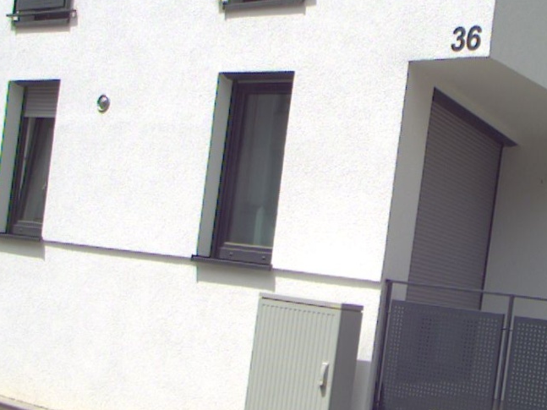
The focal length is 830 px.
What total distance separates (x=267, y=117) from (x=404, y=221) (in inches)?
71.2

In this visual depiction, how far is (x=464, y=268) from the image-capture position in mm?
7994

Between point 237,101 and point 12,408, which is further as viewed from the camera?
point 12,408

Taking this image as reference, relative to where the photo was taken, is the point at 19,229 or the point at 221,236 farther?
the point at 19,229

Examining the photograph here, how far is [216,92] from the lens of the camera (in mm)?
7501

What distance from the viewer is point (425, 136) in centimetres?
664

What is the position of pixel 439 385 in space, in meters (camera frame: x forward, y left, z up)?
(5.87, -1.20, -1.25)

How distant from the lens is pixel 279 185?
7532 millimetres

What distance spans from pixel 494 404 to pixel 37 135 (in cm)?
587

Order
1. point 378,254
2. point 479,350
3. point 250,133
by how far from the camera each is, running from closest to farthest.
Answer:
point 479,350 → point 378,254 → point 250,133

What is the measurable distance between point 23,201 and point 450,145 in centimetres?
463

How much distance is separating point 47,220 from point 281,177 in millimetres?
2926

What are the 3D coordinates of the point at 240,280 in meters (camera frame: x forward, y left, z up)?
(7.07, 0.27, -0.61)

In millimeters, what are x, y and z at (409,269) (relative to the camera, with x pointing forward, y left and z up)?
(6555, -1093, -487)

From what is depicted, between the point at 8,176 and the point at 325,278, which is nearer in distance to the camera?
the point at 325,278

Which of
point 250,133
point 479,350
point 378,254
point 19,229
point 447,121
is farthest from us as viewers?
point 19,229

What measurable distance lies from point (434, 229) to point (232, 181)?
1826 mm

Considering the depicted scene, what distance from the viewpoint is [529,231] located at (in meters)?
8.20

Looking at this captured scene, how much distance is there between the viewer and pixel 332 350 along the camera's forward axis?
5833 mm

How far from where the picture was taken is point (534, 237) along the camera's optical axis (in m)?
8.16

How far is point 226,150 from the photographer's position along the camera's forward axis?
755cm

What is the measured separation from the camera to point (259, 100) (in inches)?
308

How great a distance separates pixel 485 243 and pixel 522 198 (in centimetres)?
57
